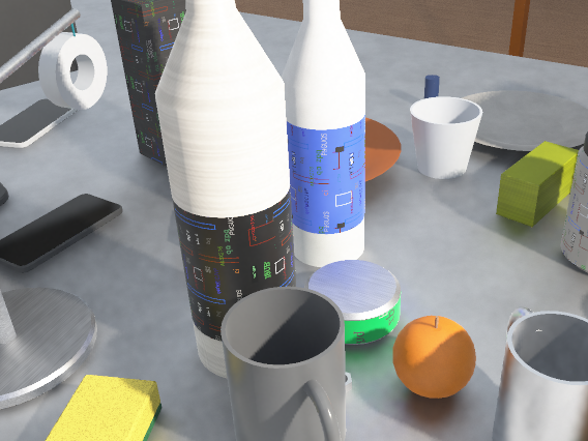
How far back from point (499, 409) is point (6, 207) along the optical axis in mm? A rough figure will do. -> 351 mm
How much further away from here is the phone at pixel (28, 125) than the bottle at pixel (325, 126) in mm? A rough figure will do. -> 404 mm
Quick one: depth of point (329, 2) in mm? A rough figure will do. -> 562 mm
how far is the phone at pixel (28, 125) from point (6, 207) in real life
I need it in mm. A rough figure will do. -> 229 mm
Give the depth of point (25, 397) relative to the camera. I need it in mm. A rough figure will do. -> 537 mm
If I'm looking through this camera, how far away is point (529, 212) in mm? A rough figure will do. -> 712 mm
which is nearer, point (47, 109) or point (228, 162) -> Point (228, 162)
